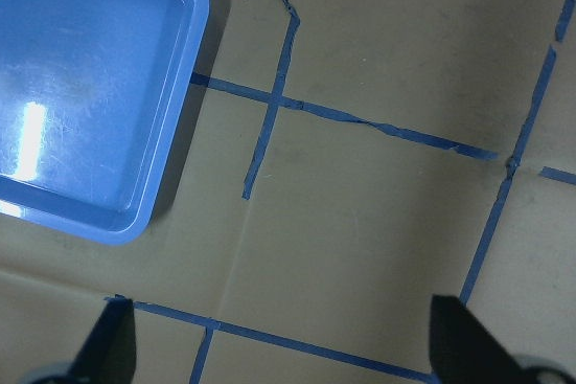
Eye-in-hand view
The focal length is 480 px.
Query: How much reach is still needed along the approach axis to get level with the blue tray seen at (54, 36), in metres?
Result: approximately 0.307m
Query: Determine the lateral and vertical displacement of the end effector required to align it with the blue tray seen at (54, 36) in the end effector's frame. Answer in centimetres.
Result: left: 19.1cm; up: 12.1cm
